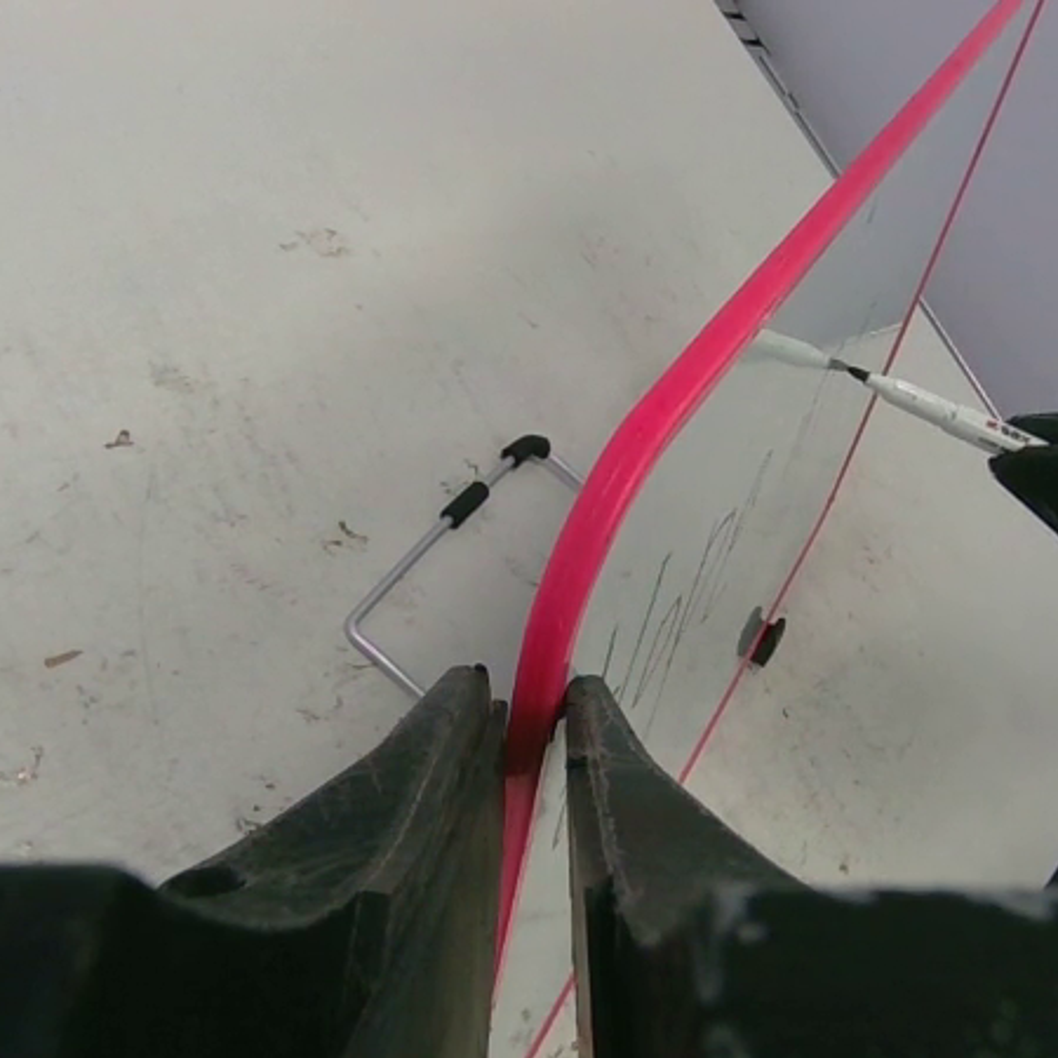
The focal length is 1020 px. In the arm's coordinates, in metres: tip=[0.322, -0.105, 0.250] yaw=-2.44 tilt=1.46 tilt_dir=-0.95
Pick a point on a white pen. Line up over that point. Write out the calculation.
White pen: at (960, 422)
Where the gripper would land: (134, 955)
Offset right in the image ≈ 0.176 m
Offset up in the image ≈ 0.152 m
Image right, in the arm's axes = (cos(yaw), sin(yaw)) = (cos(-2.44), sin(-2.44)) = (-0.764, -0.645)
Image up, in the arm's axes = (-sin(yaw), cos(yaw)) = (0.645, -0.764)
Move = offset right × image right + offset up × image up = 0.176 × (-0.764, -0.645) + 0.152 × (0.645, -0.764) = (-0.036, -0.230) m
New position = tip + move = (0.322, -0.105) + (-0.036, -0.230) = (0.286, -0.335) m
Length of the move = √((-0.036)² + (-0.230)²) = 0.233 m
Lined up to begin with (within 0.02 m)? 0.233 ≥ 0.02, so no
